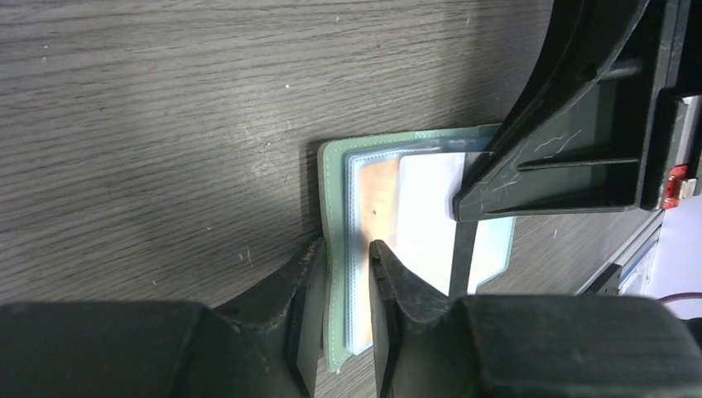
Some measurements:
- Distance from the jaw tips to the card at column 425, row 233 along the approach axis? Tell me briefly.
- Approx. 2.1 cm.
